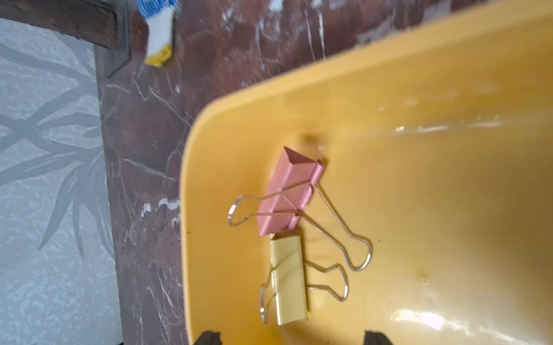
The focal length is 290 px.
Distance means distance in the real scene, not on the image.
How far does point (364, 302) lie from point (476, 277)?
0.194 feet

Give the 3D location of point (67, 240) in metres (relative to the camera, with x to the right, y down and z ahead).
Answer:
(-0.421, 0.129, 0.611)

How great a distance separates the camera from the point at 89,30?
0.470m

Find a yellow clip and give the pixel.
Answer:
(288, 282)

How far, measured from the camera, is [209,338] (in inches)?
3.50

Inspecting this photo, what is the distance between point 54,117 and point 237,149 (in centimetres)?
64.0

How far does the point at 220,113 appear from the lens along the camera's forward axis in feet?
0.471

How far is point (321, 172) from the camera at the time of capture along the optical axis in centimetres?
17.3

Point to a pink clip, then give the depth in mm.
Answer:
(291, 193), 172 mm

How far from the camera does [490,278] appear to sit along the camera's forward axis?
114 millimetres

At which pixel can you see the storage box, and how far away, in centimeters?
(194, 167), 17.6 centimeters

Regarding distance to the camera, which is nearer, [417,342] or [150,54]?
[417,342]

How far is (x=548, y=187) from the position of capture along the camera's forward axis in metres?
0.099

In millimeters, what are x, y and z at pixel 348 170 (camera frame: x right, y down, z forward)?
(40, -1, 162)

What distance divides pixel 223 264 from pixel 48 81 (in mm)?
669

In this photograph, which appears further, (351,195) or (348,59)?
(351,195)

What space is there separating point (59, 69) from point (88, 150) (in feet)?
0.566

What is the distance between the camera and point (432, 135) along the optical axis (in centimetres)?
12.8

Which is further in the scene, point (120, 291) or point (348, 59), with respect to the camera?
point (120, 291)

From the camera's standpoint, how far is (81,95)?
0.672 meters
